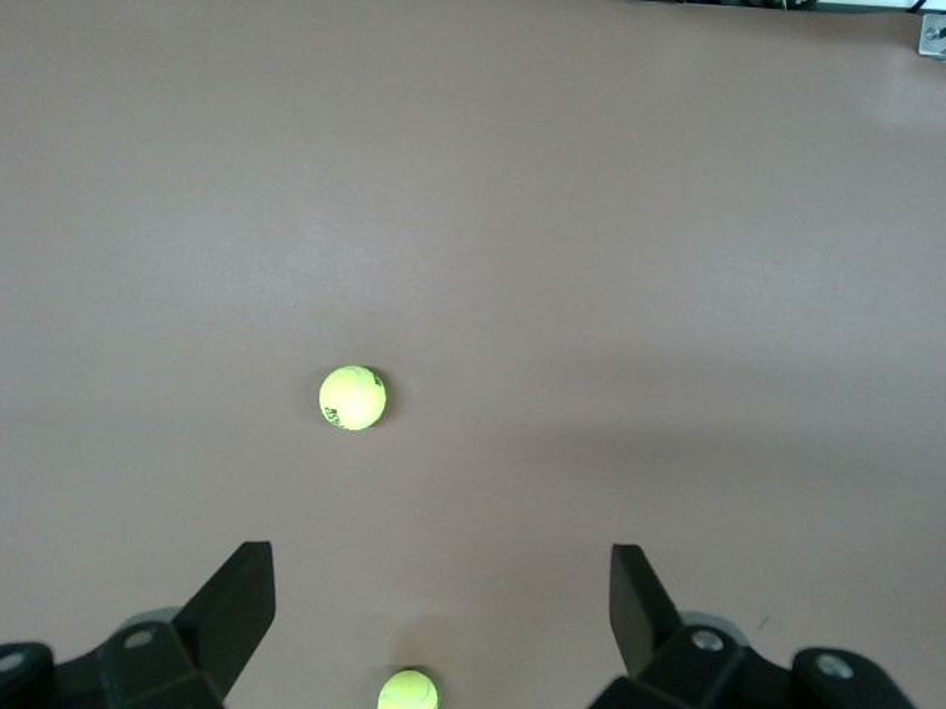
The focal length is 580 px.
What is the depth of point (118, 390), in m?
0.638
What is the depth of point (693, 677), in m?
0.095
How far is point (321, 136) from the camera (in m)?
0.611
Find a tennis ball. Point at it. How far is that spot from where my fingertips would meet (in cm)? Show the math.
Where the fingertips would meet: pixel (441, 577), depth ≈ 16.4 cm
Tennis ball: pixel (352, 398), depth ≈ 58.7 cm
Ahead = object depth - fingertip depth = 58.7 - 16.4 = 42.3 cm
Right of the fingertips ≈ -11.8 cm
Down from the fingertips ≈ -2.4 cm
Straight-line distance = √(ahead² + right² + down²) = √(42.3² + (-11.8)² + (-2.4)²) = 44.0 cm
